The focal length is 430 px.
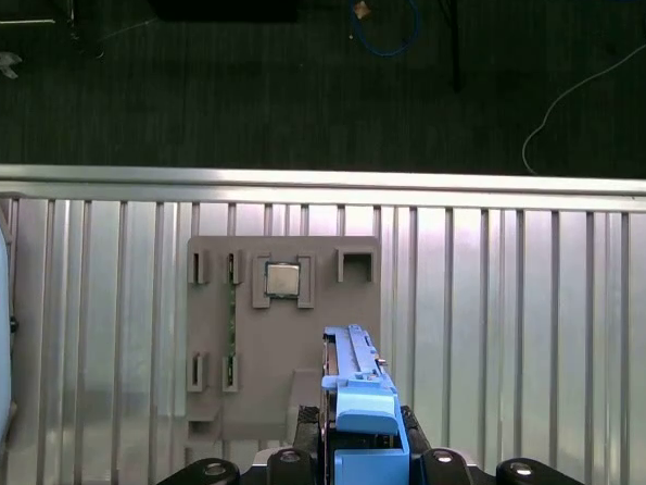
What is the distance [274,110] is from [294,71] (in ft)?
0.45

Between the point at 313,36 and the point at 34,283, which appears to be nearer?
the point at 34,283

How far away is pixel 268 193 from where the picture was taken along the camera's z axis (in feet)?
1.55

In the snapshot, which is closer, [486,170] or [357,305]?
[357,305]

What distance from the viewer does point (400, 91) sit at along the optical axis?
1.30m

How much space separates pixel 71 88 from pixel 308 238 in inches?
47.92

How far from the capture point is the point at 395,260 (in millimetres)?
470

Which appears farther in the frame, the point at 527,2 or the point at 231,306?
the point at 527,2

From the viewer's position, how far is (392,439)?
124mm

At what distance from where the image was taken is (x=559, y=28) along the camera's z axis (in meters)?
1.31

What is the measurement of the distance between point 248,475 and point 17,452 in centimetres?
50.1

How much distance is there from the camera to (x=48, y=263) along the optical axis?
470mm

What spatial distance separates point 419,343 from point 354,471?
366mm

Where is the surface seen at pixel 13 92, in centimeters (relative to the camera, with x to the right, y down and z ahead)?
(-93.7, -45.2, 130.5)

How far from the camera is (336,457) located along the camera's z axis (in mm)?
117

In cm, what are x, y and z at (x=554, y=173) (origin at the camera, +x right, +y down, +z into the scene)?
(70.9, -21.1, 129.5)

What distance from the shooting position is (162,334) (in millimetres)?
467

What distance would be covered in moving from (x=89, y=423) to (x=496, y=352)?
17.72 inches

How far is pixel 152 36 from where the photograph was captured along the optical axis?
1.30 m

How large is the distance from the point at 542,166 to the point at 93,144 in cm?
136.4

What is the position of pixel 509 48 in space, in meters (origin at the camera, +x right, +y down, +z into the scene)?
(0.578, -0.600, 1.307)
